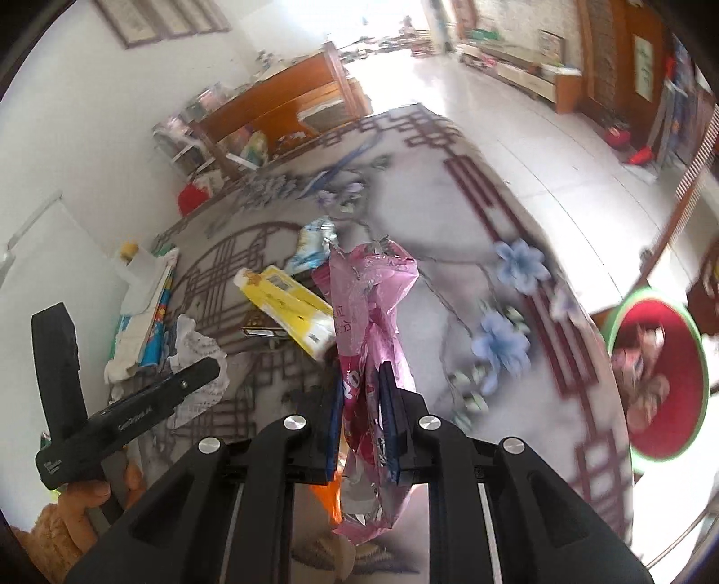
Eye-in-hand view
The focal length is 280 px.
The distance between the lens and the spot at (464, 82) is 2085 millimetres.
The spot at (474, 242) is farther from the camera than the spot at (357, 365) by 174 millimetres.
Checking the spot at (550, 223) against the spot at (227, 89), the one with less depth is the spot at (550, 223).
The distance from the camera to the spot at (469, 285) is 262 millimetres.
